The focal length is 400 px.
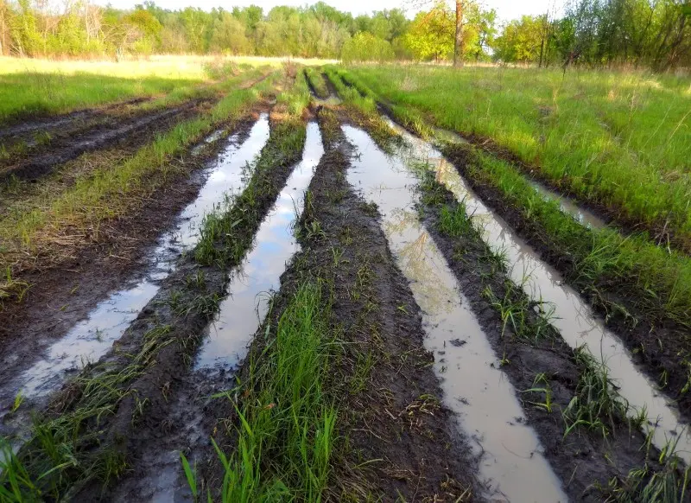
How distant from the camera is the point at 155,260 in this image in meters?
4.66

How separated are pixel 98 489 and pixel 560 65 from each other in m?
25.0

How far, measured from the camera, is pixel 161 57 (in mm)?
31406

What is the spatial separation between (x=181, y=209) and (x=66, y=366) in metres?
3.41

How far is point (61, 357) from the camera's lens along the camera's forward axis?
314 centimetres

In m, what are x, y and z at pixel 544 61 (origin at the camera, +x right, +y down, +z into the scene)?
(12.21, -11.62, 24.70)

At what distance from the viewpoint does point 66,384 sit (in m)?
2.85

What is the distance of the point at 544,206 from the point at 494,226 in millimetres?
695

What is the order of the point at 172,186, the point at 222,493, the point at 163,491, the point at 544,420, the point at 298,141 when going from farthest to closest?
the point at 298,141
the point at 172,186
the point at 544,420
the point at 163,491
the point at 222,493

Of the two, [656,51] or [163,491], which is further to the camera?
[656,51]

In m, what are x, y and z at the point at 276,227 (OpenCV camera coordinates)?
(-0.98, -0.34, 5.75)

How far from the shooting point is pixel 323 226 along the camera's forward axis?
216 inches

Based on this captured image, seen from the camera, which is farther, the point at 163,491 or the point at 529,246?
the point at 529,246

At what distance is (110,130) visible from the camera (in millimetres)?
9984

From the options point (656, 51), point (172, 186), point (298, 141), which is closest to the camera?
point (172, 186)

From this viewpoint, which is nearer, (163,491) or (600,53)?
(163,491)

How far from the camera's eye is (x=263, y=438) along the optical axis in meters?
2.24

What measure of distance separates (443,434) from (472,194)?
201 inches

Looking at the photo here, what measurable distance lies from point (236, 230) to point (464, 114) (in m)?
8.60

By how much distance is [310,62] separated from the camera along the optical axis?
161 ft

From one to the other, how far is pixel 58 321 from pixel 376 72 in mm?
23853

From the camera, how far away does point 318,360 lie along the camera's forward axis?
2861mm

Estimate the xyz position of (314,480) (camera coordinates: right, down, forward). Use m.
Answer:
(-0.15, 1.09, 1.93)
